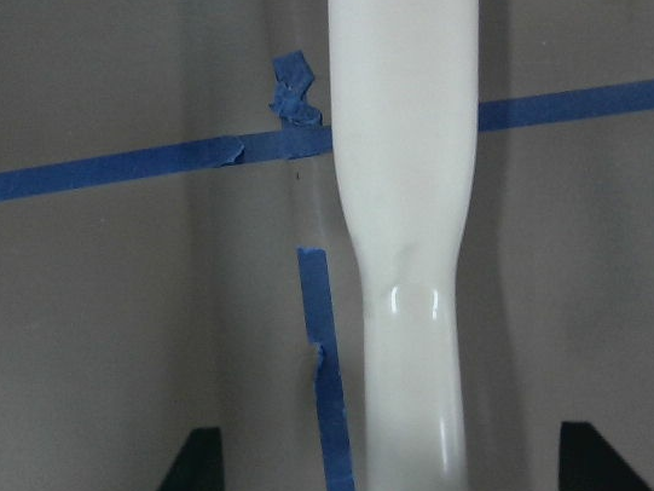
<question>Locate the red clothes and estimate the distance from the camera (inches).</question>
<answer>This photo doesn't show any red clothes.</answer>
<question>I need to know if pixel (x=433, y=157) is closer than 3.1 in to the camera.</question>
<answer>no</answer>
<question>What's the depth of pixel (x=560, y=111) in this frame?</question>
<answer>approximately 7.4 in</answer>
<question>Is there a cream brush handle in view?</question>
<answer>yes</answer>
